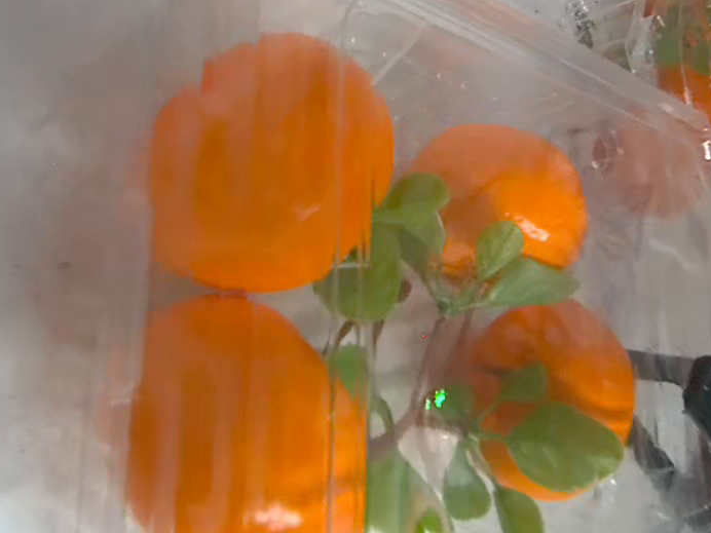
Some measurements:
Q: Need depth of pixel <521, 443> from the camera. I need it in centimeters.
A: approx. 20.6 centimeters
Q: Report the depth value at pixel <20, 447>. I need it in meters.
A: approx. 0.165 meters
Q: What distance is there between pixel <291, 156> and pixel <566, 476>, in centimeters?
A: approx. 12.4 centimeters
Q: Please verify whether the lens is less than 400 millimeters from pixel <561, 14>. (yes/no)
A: yes
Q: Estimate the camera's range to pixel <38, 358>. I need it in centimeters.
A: approx. 16.7 centimeters
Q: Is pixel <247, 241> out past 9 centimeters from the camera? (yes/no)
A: yes
